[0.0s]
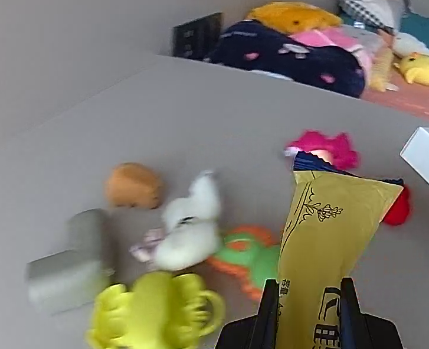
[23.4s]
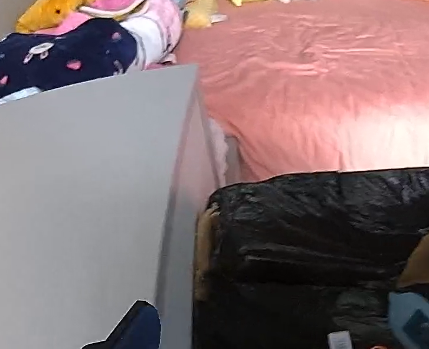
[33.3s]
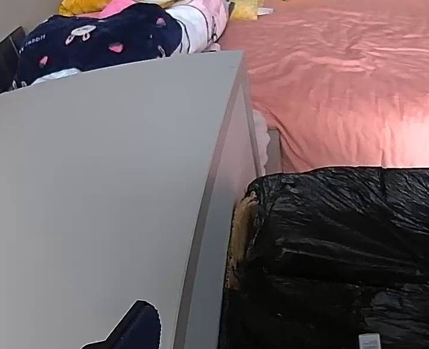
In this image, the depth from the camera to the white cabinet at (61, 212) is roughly 255 millimetres.
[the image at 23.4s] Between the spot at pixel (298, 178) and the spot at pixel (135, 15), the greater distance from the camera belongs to the spot at pixel (135, 15).
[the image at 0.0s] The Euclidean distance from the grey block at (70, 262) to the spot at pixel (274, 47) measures 558 millimetres.
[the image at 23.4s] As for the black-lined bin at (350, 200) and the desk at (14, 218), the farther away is the black-lined bin.
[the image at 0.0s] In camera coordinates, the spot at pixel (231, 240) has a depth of 241 millimetres.
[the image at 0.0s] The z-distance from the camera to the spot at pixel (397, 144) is 391 millimetres.
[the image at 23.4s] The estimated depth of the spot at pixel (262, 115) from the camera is 791 millimetres.
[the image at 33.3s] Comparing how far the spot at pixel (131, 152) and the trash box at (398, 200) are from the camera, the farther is the trash box at (398, 200).
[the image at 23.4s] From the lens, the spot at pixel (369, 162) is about 797 millimetres away.
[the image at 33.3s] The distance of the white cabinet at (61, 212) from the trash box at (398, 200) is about 306 millimetres.
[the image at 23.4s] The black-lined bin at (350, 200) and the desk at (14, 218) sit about 322 millimetres from each other.
